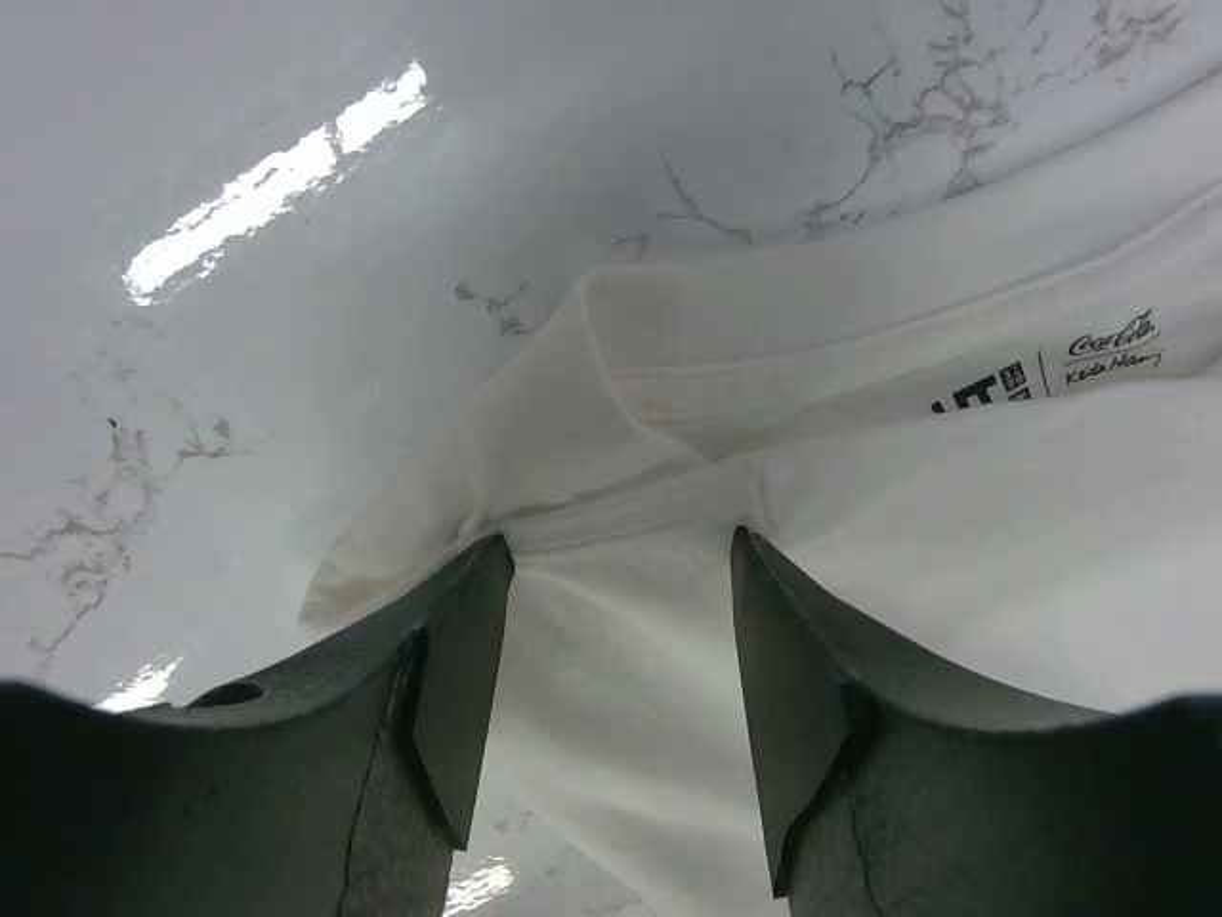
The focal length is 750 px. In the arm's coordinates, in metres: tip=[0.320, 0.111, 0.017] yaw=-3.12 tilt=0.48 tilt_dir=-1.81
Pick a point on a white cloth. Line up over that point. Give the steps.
White cloth: at (787, 392)
Spot straight below the gripper: (611, 548)
Offset right in the picture ≈ 0.035 m
Offset up in the picture ≈ 0.030 m
Picture right, in the arm's axes = (cos(yaw), sin(yaw)) = (cos(-3.12), sin(-3.12)) = (-1.000, -0.022)
Picture up, in the arm's axes = (-sin(yaw), cos(yaw)) = (0.022, -1.000)
Move = offset right × picture right + offset up × picture up = 0.035 × (-1.000, -0.022) + 0.030 × (0.022, -1.000) = (-0.034, -0.031) m
Target = tip + move = (0.320, 0.111) + (-0.034, -0.031) = (0.286, 0.080) m
Length of the move = √((-0.034)² + (-0.031)²) = 0.046 m
Lined up before moving (within 0.02 m)? 0.046 ≥ 0.02, so no
